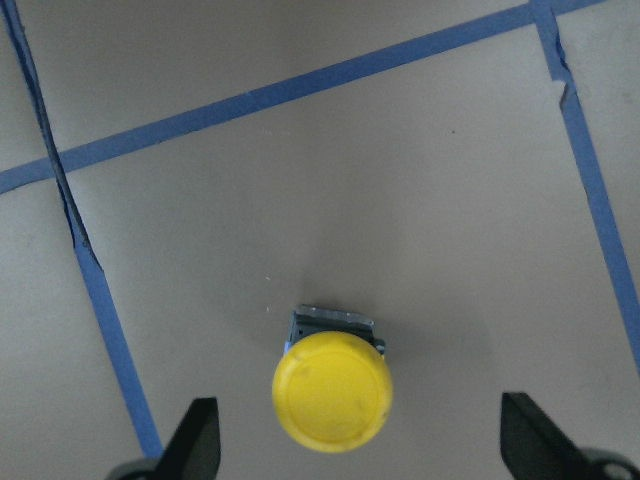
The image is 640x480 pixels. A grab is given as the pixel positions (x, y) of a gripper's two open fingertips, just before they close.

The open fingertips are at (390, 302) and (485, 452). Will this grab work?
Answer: No

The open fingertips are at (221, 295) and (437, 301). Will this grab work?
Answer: No

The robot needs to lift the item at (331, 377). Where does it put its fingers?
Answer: [[250, 377], [409, 360]]

